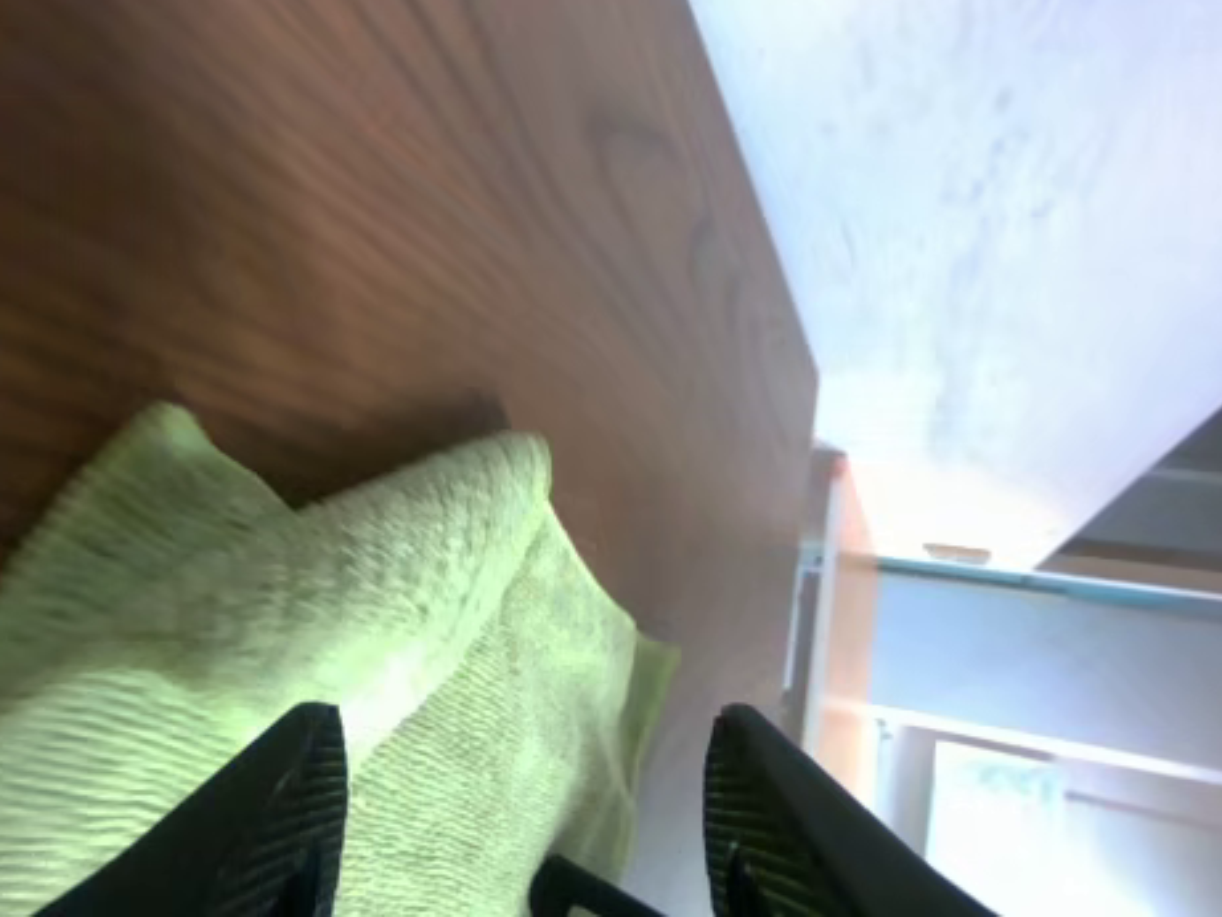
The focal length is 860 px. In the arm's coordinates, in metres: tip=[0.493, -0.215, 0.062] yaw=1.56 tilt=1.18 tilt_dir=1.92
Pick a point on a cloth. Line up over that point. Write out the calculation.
Cloth: pixel (189, 608)
Where the gripper would land: (91, 654)
Error right in the image ≈ 0.015 m
Error up in the image ≈ 0.003 m
Image right, in the arm's axes = (cos(yaw), sin(yaw)) = (cos(1.56), sin(1.56)) = (0.011, 1.000)
Image up, in the arm's axes = (-sin(yaw), cos(yaw)) = (-1.000, 0.011)
Move = error right × image right + error up × image up = 0.015 × (0.011, 1.000) + 0.003 × (-1.000, 0.011) = (-0.003, 0.015) m
New position = tip + move = (0.493, -0.215) + (-0.003, 0.015) = (0.490, -0.200) m
Length of the move = √((-0.003)² + 0.015²) = 0.015 m
Already lined up (within 0.02 m)? 0.015 < 0.02, so yes
